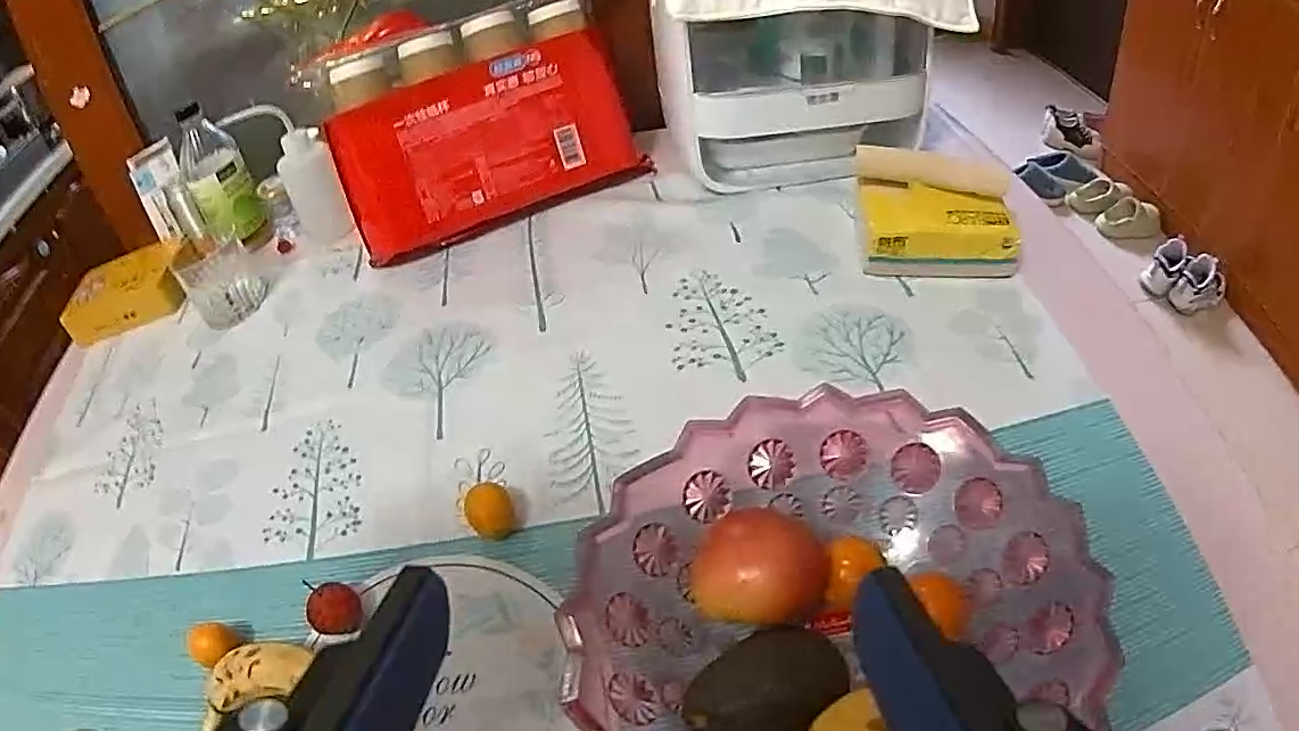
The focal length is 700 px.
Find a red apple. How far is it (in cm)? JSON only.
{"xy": [759, 566], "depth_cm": 32.3}
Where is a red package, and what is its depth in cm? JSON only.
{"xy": [489, 156], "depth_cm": 61.3}
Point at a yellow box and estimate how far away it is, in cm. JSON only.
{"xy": [120, 293], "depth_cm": 62.8}
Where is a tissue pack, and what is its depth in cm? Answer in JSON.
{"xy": [938, 224], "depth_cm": 51.5}
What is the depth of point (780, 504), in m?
0.39
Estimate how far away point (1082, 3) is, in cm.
223.7
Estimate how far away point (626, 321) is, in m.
0.55
